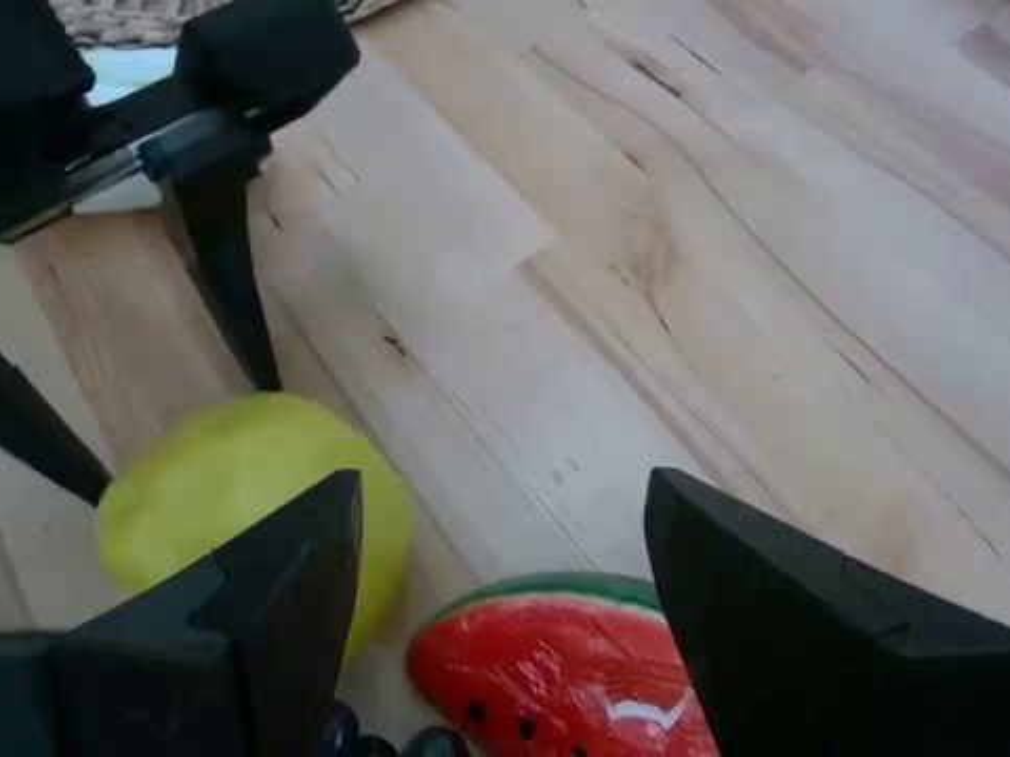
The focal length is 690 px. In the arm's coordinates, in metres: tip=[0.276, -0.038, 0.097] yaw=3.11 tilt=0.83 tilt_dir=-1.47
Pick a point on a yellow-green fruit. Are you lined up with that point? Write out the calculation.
Yellow-green fruit: pixel (259, 444)
Going straight down, the gripper lands at: (530, 581)
Gap right in the image ≈ -0.063 m
Gap up in the image ≈ 0.028 m
Image right, in the arm's axes = (cos(yaw), sin(yaw)) = (cos(3.11), sin(3.11)) = (-1.000, 0.032)
Image up, in the arm's axes = (-sin(yaw), cos(yaw)) = (-0.032, -1.000)
Move = gap right · image right + gap up · image up = -0.063 · (-1.000, 0.032) + 0.028 · (-0.032, -1.000) = (0.062, -0.030) m
Goal = tip + move = (0.276, -0.038) + (0.062, -0.030) = (0.338, -0.068) m
Length of the move = √(0.062² + (-0.030)²) = 0.069 m
Lined up (within 0.02 m)? 0.069 ≥ 0.02, so no
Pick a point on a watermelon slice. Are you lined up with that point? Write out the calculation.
Watermelon slice: pixel (546, 665)
Going straight down, the gripper lands at: (530, 581)
Gap right in the image ≈ 0.003 m
Gap up in the image ≈ -0.019 m
Image right, in the arm's axes = (cos(yaw), sin(yaw)) = (cos(3.11), sin(3.11)) = (-1.000, 0.032)
Image up, in the arm's axes = (-sin(yaw), cos(yaw)) = (-0.032, -1.000)
Move = gap right · image right + gap up · image up = 0.003 · (-1.000, 0.032) + (-0.019) · (-0.032, -1.000) = (-0.002, 0.019) m
Goal = tip + move = (0.276, -0.038) + (-0.002, 0.019) = (0.274, -0.019) m
Length of the move = √((-0.002)² + 0.019²) = 0.019 m
Lined up (within 0.02 m)? 0.019 < 0.02, so yes
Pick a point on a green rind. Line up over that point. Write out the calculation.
Green rind: pixel (600, 587)
Going straight down, the gripper lands at: (530, 581)
Gap right in the image ≈ 0.017 m
Gap up in the image ≈ -0.002 m
Image right, in the arm's axes = (cos(yaw), sin(yaw)) = (cos(3.11), sin(3.11)) = (-1.000, 0.032)
Image up, in the arm's axes = (-sin(yaw), cos(yaw)) = (-0.032, -1.000)
Move = gap right · image right + gap up · image up = 0.017 · (-1.000, 0.032) + (-0.002) · (-0.032, -1.000) = (-0.017, 0.003) m
Goal = tip + move = (0.276, -0.038) + (-0.017, 0.003) = (0.259, -0.035) m
Length of the move = √((-0.017)² + 0.003²) = 0.017 m
Lined up to begin with (within 0.02 m)? 0.017 < 0.02, so yes
